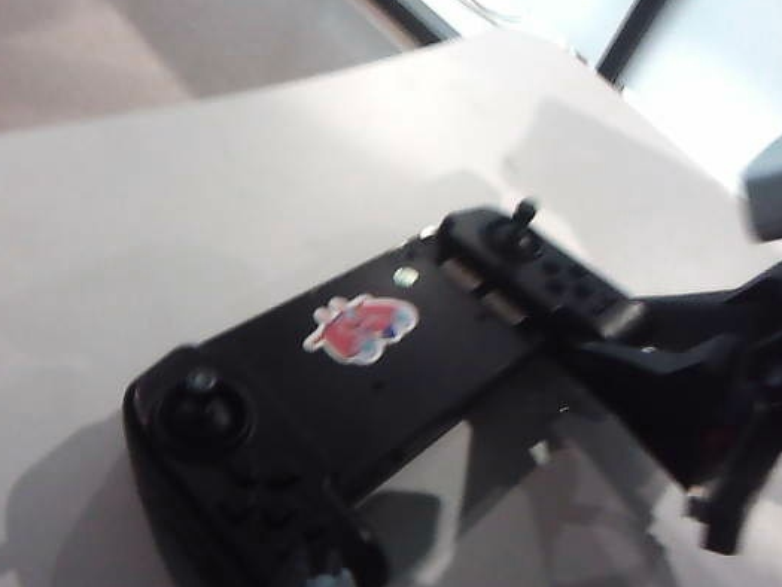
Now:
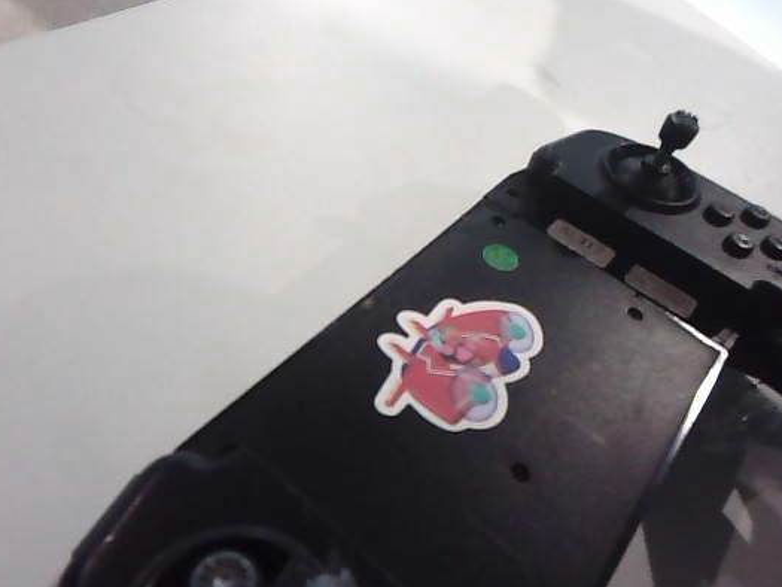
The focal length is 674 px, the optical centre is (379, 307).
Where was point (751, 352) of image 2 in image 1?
[559, 353]
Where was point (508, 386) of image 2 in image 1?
[385, 344]
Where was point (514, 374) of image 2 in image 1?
[391, 339]
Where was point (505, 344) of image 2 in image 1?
[391, 323]
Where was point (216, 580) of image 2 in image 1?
[198, 385]
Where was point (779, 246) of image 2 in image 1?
[585, 290]
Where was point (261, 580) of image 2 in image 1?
[218, 390]
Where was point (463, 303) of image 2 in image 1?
[374, 297]
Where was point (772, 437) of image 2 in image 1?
[588, 418]
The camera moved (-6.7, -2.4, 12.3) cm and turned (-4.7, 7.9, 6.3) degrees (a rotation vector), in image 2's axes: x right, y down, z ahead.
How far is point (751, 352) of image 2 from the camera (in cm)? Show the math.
Match in image 1: (559, 353)
Lens distortion: small
Corrected for the turn = (559, 353) rotated by (4.7, -7.9, -6.3) degrees = (463, 283)
Parallax in x = 463 - 751 = -288 px
Pixels from centre = 463 - 379 = 84 px
Depth = (focal length * move right - pixels from centre * move ahead) / parallax = (674 * (-6.7) - 84 * 12.3) / (-288) = (-4515.8 - 1033.2) / (-288) = -5549 / (-288) = 19.3 cm
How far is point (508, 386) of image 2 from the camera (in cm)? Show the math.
Match in image 1: (385, 344)
Lens distortion: small
Corrected for the turn = (385, 344) rotated by (4.7, -7.9, -6.3) degrees = (293, 293)
Parallax in x = 293 - 508 = -215 px
Pixels from centre = 293 - 379 = -86 px
Depth = (focal length * move right - pixels from centre * move ahead) / parallax = (674 * (-6.7) - (-86) * 12.3) / (-215) = (-4515.8 - (-1057.8)) / (-215) = -3458 / (-215) = 16.1 cm
